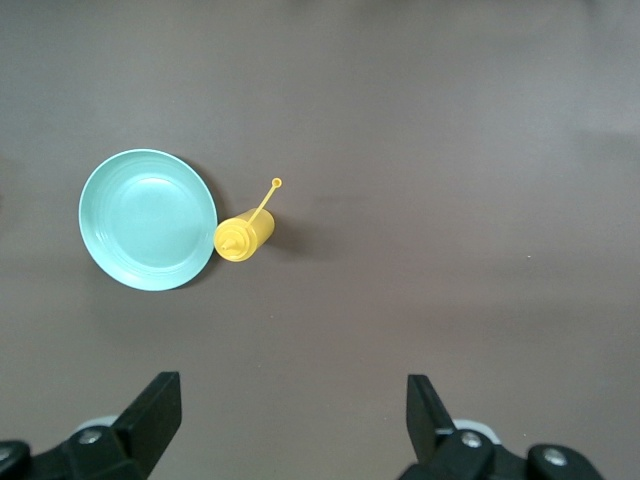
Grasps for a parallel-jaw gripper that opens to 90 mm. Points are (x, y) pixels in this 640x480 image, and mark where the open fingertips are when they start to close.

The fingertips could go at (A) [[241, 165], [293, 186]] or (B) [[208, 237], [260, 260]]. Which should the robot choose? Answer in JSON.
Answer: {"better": "B", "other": "off_balance"}

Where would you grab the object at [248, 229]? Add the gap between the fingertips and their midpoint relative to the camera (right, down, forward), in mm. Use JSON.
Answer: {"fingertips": [[231, 205], [242, 271]], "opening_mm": 74, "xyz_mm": [-94, -3, 424]}

